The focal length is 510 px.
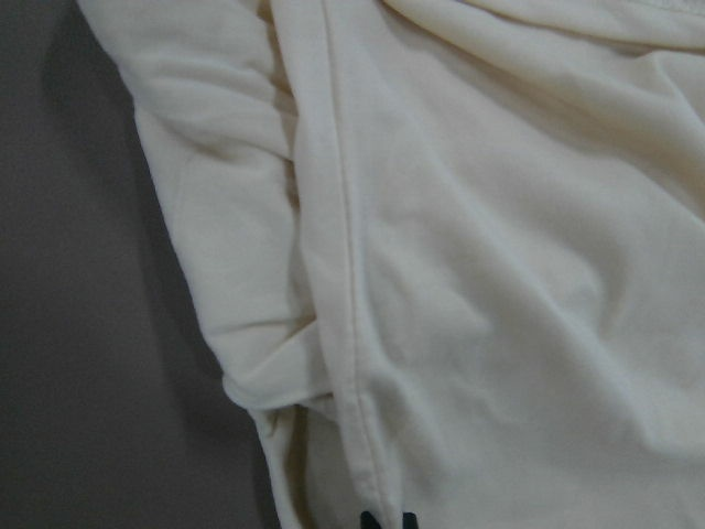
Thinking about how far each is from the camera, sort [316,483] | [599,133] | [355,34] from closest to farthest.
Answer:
[316,483] < [355,34] < [599,133]

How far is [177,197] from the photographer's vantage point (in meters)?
0.157

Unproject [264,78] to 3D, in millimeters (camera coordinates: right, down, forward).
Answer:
(-29, -62, 169)

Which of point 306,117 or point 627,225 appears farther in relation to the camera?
point 627,225

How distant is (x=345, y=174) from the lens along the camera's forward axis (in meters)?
0.172

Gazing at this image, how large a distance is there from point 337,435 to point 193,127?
0.350 feet

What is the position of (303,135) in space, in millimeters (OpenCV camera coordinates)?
(-16, -44, 169)

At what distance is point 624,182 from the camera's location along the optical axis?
0.206m

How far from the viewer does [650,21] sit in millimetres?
210

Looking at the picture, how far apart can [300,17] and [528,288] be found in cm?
12.2

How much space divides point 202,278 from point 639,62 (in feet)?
0.641

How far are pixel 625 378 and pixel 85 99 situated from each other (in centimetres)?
21.0

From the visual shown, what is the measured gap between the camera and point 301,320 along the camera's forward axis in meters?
0.162

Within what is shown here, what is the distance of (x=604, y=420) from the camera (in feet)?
0.599

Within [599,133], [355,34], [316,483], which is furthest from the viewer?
[599,133]

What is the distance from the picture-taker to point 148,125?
0.157m

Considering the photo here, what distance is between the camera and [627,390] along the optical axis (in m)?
0.188

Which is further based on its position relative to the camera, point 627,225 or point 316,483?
point 627,225

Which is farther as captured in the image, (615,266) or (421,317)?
(615,266)

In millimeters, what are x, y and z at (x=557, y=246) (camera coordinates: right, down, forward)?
(78, -8, 195)

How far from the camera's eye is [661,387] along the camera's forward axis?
0.198m

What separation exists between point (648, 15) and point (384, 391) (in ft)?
0.617

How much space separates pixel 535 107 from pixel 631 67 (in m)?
0.047
